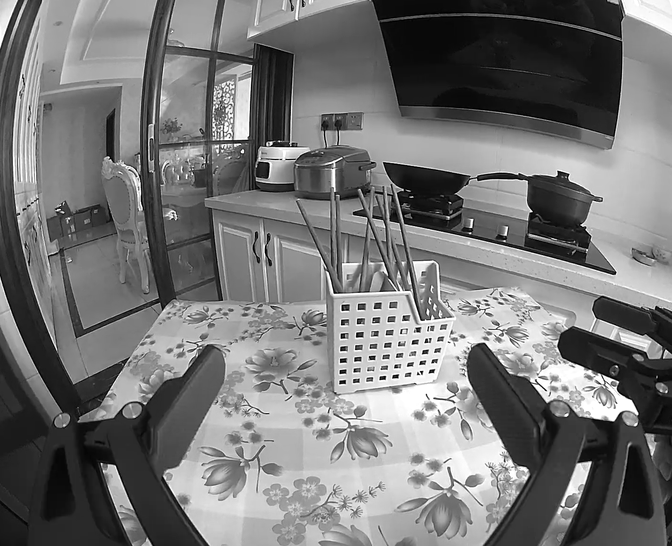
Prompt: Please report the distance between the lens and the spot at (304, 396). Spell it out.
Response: Thirty-five centimetres

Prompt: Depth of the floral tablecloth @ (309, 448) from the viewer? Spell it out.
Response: Twenty-eight centimetres

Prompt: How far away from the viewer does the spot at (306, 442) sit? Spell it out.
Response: Twenty-nine centimetres

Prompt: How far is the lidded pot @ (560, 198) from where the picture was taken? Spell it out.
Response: Sixty-four centimetres

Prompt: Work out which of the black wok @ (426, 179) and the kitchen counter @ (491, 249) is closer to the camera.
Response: The kitchen counter

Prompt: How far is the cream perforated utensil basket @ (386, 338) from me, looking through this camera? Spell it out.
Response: Thirty-two centimetres

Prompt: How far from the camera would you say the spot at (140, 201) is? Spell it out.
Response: One hundred eighty-four centimetres

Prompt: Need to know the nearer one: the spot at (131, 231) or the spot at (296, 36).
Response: The spot at (296, 36)

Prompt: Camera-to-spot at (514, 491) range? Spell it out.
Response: Twenty centimetres

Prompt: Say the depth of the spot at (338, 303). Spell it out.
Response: Thirty centimetres

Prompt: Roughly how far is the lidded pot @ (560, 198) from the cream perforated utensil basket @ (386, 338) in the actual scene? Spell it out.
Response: Seventy-two centimetres

